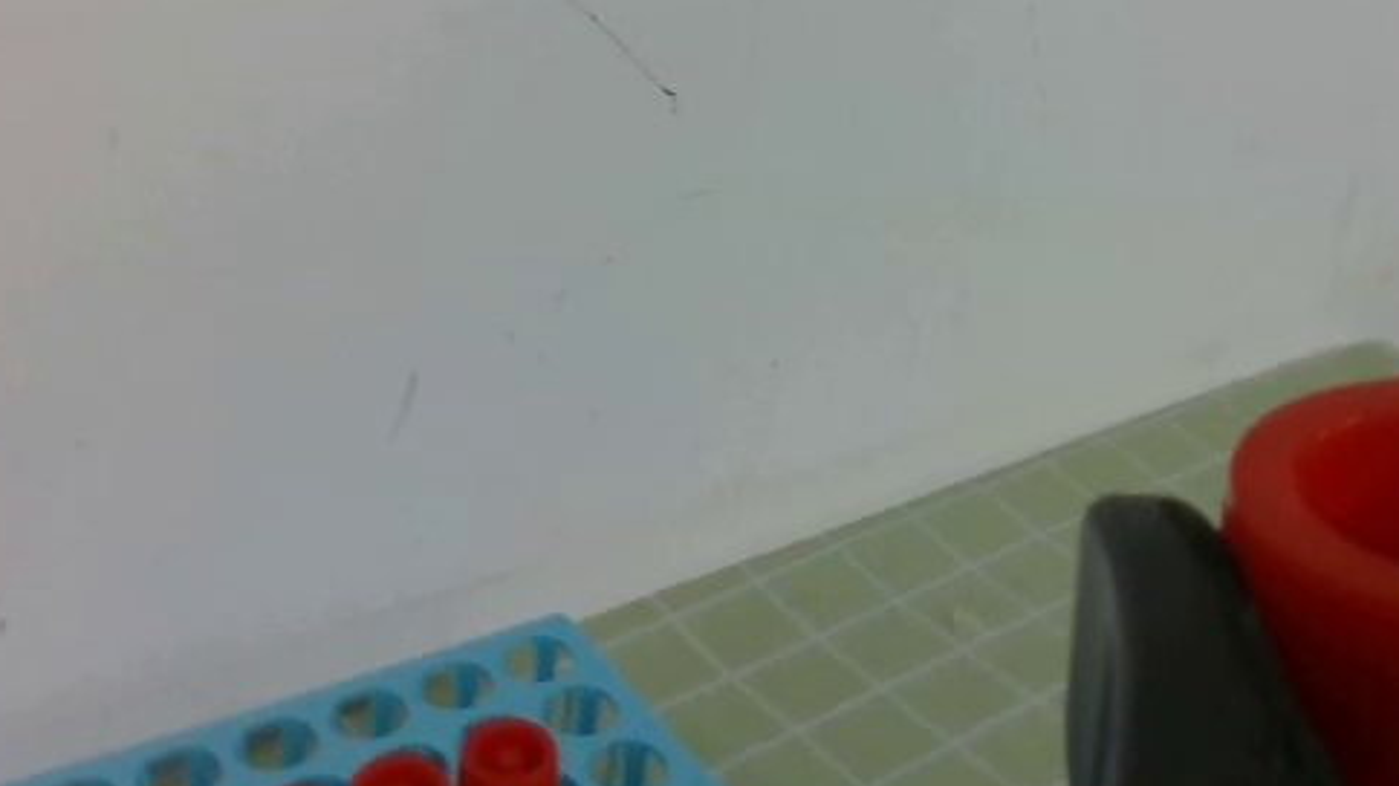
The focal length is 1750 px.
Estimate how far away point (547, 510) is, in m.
0.70
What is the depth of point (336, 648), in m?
0.66
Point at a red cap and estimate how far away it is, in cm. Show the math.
Pixel: (510, 758)
Opposite edges: (461, 772), (559, 772)
Size in the image = 559 − 461 = 98 px
Real size ≈ 2.9 cm
Distance from the camera = focal length × real size ÷ size in the image = 1750 × 2.9 ÷ 98 = 51.8 cm
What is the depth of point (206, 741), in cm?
56.7
